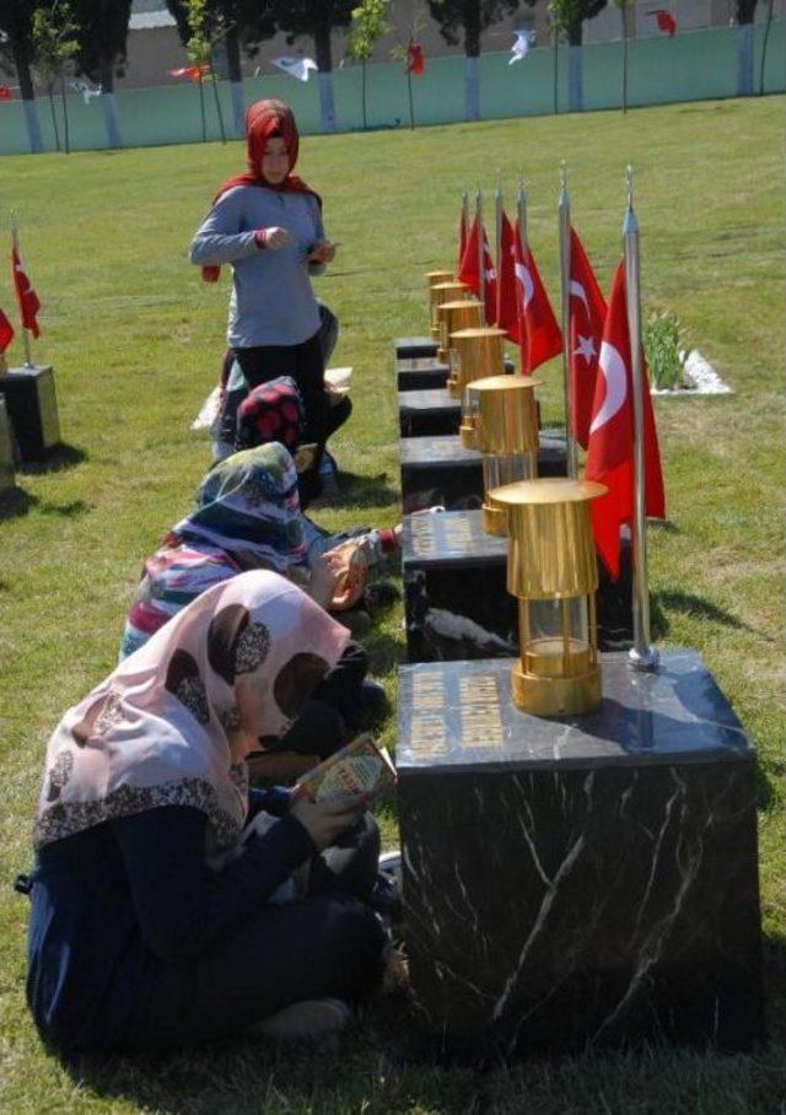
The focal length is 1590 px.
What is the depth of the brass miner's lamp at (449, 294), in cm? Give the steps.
Edges: (435, 272), (437, 340)
Real size ≈ 33.3 cm
Size in the image = sqrt((437 - 435)^2 + (340 - 272)^2) = 68 px
Distance from the camera = focal length * real size / size in the image = 1590 * 33.3 / 68 = 778.6 cm
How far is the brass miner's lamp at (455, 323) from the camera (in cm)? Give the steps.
Edges: (448, 301), (449, 365)
Real size ≈ 25.6 cm
Size in the image = sqrt((449 - 448)^2 + (365 - 301)^2) = 64 px
Distance from the camera = focal length * real size / size in the image = 1590 * 25.6 / 64 = 636.0 cm
